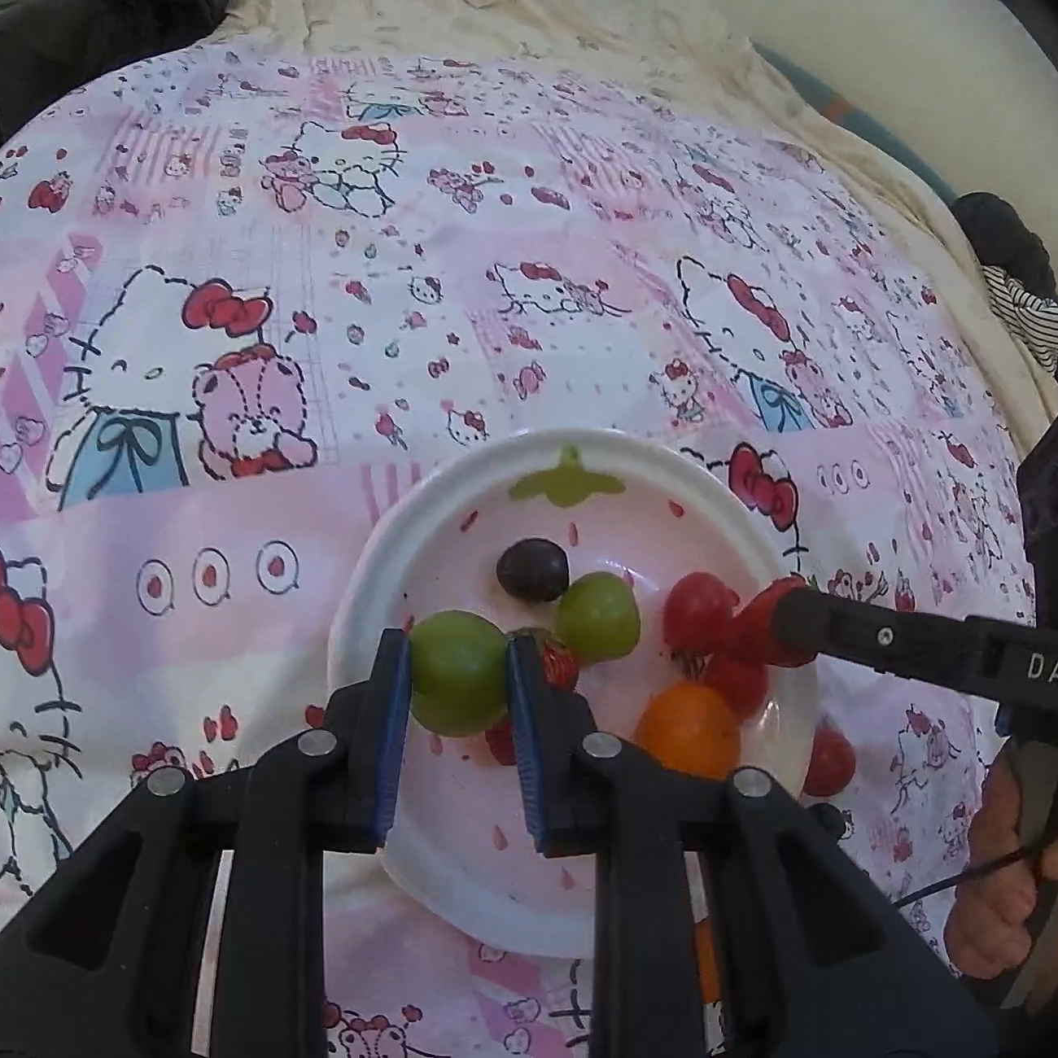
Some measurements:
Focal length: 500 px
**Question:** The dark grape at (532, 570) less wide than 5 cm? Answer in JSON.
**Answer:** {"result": true}

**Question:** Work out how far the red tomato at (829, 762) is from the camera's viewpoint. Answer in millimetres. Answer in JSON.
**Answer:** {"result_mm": 154}

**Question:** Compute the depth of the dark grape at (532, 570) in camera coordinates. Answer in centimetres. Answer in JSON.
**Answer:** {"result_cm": 17.7}

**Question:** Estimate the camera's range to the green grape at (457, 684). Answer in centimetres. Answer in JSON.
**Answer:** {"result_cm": 11.4}

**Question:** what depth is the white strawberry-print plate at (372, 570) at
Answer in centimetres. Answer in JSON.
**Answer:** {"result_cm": 15.5}

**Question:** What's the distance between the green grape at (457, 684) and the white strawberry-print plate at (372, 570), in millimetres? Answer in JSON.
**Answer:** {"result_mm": 54}

